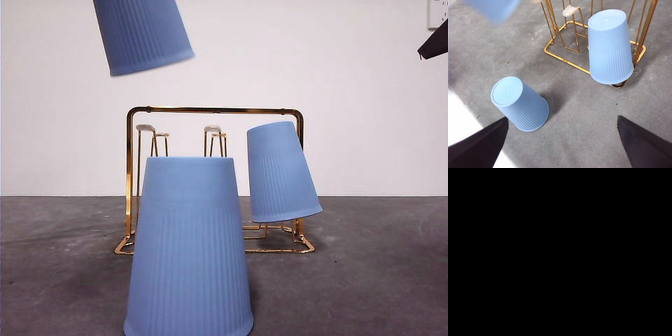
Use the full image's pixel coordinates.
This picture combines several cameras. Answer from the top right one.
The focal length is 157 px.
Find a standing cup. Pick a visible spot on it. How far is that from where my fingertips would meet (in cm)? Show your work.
Where the fingertips would meet: at (564, 121), depth: about 12.3 cm
Standing cup: at (519, 104), depth: about 25.6 cm
Forward = object depth - fingertip depth = 25.6 - 12.3 = 13.3 cm
Right of the fingertips: about -7.0 cm
Down from the fingertips: about 0.4 cm
Straight-line distance = sqrt(forward^2 + right^2 + down^2) = sqrt(13.3^2 + (-7.0)^2 + 0.4^2) = 15.0 cm
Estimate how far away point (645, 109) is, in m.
0.303
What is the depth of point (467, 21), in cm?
58.8
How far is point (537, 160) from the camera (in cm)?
29.9
